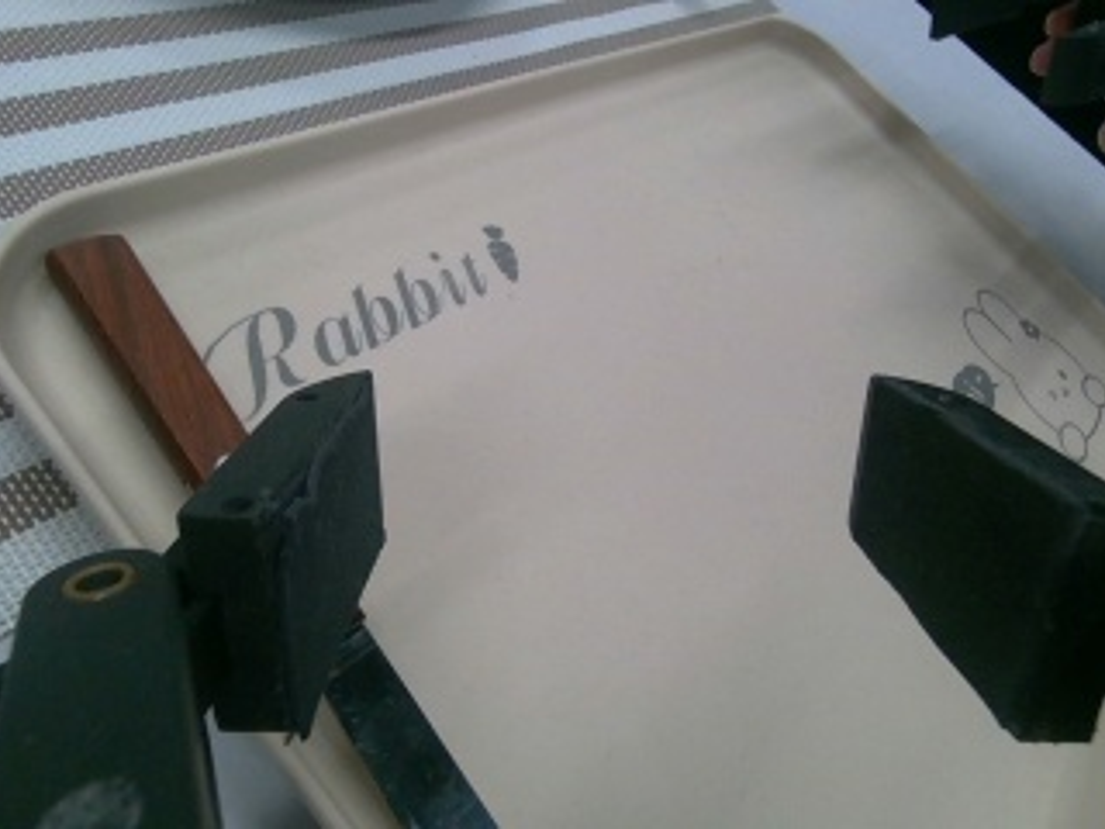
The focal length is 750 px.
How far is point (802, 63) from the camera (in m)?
0.366
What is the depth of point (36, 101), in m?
0.182
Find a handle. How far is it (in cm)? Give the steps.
Position in the image: (143, 350)
Endpoints: (123, 368), (181, 331)
Apparent size = √((181 − 123)² + (368 − 331)²) = 69 px
True size ≈ 1.3 cm
Depth = focal length × true size / apparent size = 750 × 1.3 / 69 = 14.1 cm
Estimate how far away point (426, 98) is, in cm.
24.3
